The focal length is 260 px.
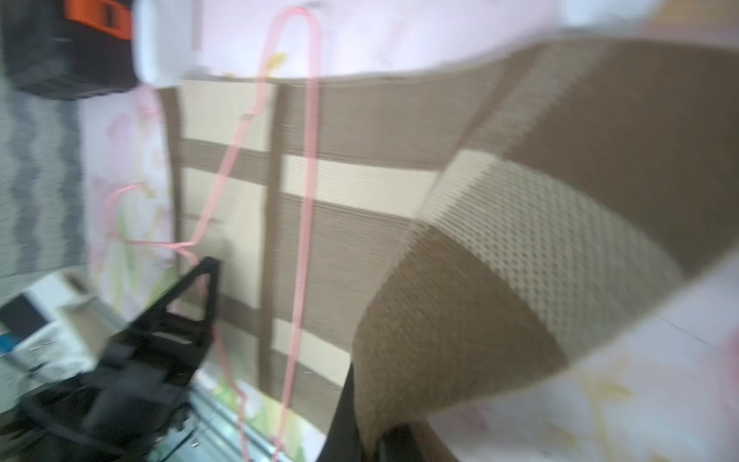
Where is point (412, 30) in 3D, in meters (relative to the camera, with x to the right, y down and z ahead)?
(0.033, -0.128, 0.180)

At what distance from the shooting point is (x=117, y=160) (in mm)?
421

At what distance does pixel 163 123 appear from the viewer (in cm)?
33.9

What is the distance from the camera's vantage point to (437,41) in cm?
17.3

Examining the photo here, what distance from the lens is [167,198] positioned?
35.4 centimetres

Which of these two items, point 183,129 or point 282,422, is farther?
point 183,129

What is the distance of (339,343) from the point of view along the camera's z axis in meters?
0.229

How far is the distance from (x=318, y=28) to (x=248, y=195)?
0.158 m

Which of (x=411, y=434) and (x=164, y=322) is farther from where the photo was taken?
(x=164, y=322)

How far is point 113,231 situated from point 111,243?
1.02 inches

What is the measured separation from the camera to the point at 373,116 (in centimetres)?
19.8

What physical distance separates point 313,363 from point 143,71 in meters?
0.328

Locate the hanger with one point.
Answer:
(308, 200)

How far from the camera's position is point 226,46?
27.0 cm

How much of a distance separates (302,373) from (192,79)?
1.037 feet

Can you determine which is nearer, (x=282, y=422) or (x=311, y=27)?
(x=311, y=27)

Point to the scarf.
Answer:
(499, 240)

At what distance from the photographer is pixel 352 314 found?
0.221m

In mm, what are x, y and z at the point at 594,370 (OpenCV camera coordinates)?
(130, 76, 147)
